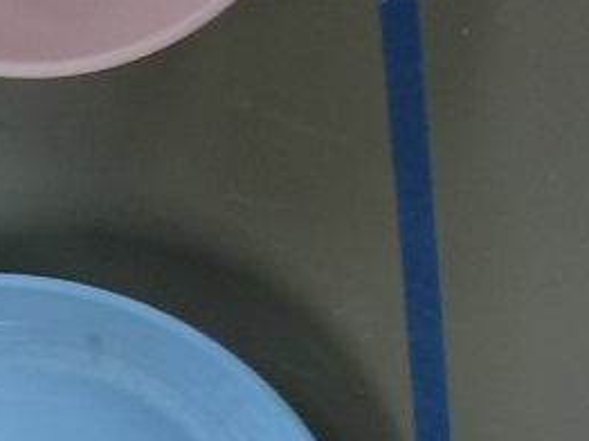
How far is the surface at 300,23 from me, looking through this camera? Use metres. about 0.280 m
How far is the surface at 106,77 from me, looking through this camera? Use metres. about 0.278 m
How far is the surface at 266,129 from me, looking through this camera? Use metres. about 0.282 m
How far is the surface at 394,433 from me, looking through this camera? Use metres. about 0.294 m
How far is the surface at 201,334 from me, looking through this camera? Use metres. about 0.264 m
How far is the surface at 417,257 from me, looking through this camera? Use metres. about 0.289 m
